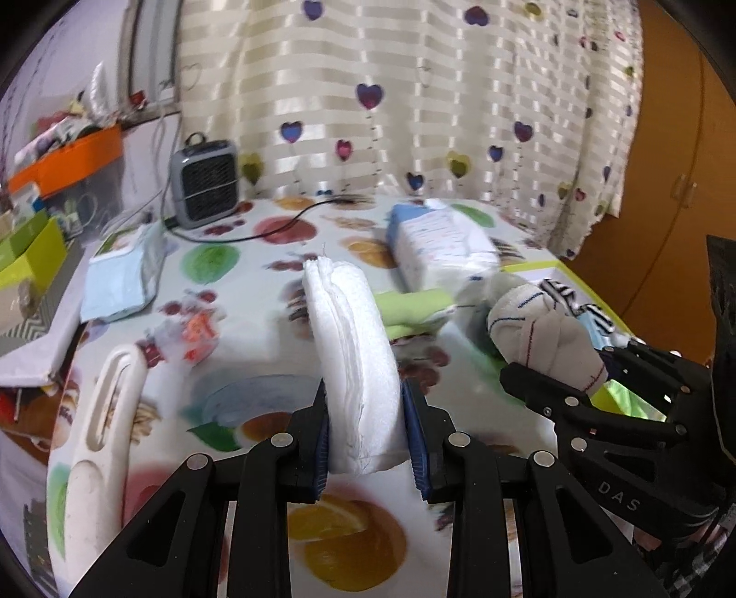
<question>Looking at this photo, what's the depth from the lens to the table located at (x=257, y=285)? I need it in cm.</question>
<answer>29.4</answer>
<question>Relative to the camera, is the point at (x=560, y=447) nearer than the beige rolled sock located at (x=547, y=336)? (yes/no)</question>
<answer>yes</answer>
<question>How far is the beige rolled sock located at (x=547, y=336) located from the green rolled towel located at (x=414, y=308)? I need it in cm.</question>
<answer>11.6</answer>
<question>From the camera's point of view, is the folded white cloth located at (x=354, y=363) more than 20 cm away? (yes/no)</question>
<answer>no</answer>
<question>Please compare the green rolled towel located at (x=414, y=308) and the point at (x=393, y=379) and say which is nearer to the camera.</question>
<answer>point at (x=393, y=379)</answer>
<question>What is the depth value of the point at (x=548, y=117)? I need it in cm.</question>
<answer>55.4</answer>
